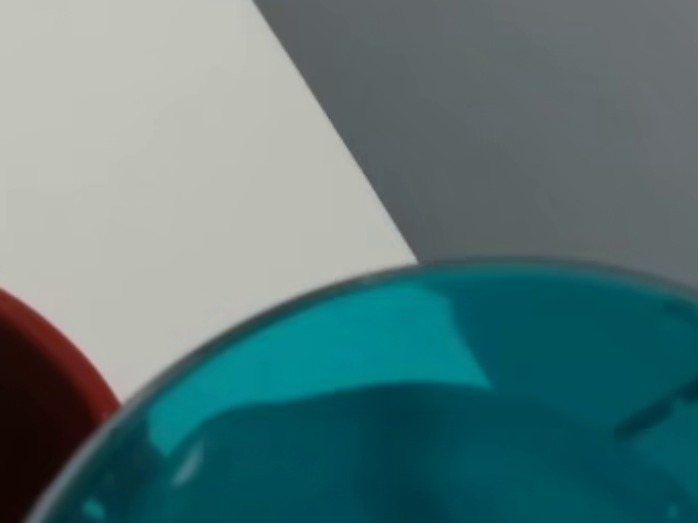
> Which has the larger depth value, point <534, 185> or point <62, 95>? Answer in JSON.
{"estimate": "point <534, 185>"}
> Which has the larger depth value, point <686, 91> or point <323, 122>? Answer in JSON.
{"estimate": "point <686, 91>"}
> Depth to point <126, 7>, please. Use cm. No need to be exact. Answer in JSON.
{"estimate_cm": 31}
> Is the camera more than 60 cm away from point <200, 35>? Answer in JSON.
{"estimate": false}
